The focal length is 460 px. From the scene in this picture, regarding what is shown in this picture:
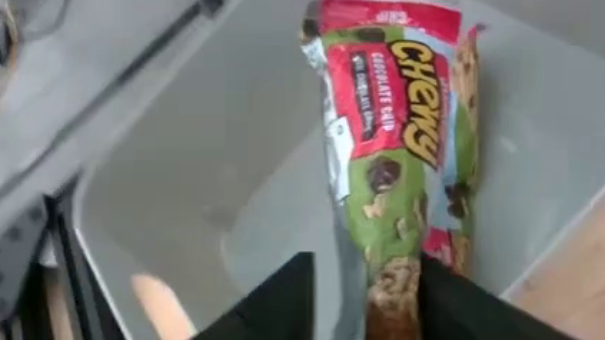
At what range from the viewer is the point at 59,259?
26.4 cm

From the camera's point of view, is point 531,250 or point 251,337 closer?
point 251,337

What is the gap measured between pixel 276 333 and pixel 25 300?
26.2 centimetres

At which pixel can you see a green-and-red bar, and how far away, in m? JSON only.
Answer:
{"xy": [399, 146], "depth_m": 0.100}

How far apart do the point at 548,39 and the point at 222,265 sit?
0.596 ft

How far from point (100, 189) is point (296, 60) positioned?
102 mm

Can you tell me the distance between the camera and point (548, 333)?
0.063m

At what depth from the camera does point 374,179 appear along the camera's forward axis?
9.8 cm

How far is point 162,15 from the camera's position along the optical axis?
1.756 metres

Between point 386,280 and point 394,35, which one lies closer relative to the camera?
point 386,280

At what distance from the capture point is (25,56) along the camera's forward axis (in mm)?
2157

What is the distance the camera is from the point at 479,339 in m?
0.063

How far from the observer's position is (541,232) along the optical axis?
17.2 centimetres

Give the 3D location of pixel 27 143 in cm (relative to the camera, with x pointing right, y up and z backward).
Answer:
(-108.6, 10.2, -187.2)

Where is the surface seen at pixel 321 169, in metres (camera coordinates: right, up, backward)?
(0.009, 0.000, -0.227)

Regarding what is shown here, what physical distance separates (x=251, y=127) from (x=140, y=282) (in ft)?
0.278

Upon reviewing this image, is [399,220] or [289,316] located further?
[399,220]

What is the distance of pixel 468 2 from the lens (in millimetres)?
220
